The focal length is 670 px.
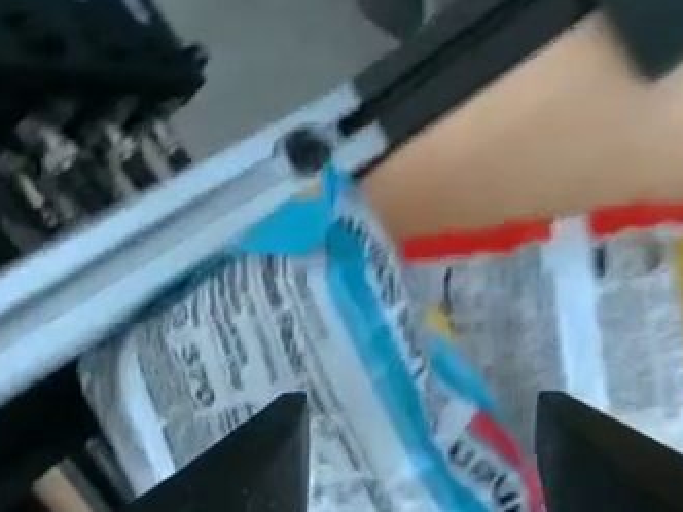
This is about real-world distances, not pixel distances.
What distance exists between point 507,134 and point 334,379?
7.4 cm

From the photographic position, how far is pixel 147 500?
0.223ft

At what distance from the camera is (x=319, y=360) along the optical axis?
11.3cm

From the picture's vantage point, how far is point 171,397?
12.4 cm

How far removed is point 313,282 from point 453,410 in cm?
3.3

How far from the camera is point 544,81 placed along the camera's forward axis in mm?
149

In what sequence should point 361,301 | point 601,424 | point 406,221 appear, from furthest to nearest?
point 406,221 → point 361,301 → point 601,424

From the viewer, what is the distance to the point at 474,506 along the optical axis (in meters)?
0.11

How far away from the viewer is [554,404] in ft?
0.33

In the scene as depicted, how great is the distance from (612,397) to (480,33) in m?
0.08

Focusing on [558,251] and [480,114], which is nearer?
[558,251]

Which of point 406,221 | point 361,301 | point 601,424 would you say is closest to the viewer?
point 601,424

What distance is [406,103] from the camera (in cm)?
15.5

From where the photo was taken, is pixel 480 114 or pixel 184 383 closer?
pixel 184 383

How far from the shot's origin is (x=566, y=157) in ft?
0.50

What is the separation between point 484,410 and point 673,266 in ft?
0.15

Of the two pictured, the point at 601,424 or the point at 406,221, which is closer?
the point at 601,424

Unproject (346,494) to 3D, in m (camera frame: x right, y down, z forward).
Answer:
(0.001, 0.042, 0.115)

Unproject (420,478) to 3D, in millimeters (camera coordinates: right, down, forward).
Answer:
(13, 38, 111)

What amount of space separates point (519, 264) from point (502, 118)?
40 mm

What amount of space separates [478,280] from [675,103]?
0.06 meters

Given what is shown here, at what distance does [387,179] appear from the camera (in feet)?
0.54

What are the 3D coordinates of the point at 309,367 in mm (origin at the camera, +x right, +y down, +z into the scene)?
(-5, 19, 113)
